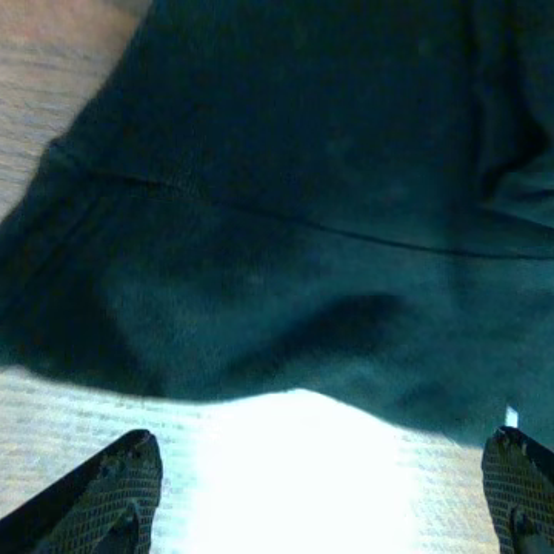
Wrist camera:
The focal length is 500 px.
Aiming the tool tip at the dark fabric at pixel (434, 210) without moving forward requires 1.1 inches right and 1.4 inches up.
